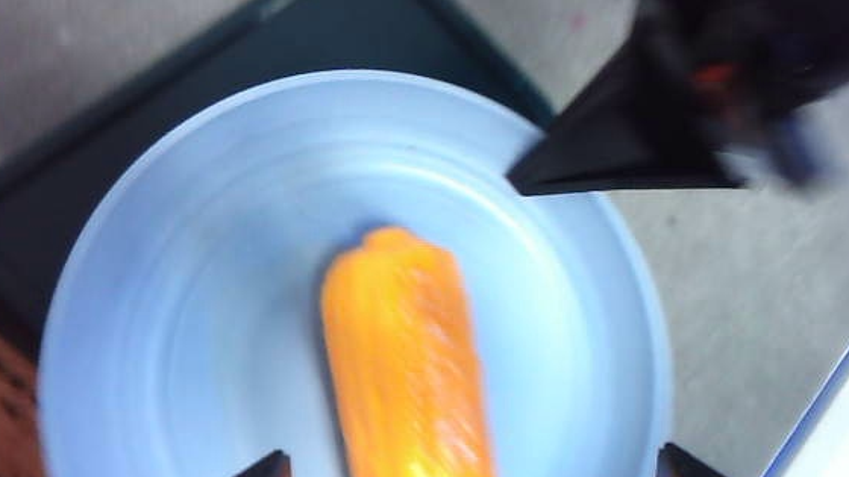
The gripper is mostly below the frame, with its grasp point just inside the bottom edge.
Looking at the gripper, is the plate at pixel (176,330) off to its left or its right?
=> Confirmed: left.
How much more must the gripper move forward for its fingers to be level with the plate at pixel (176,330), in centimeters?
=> Around 12.0 centimeters forward.
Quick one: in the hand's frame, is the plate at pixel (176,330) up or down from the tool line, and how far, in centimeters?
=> Move the gripper 2.5 centimeters down.
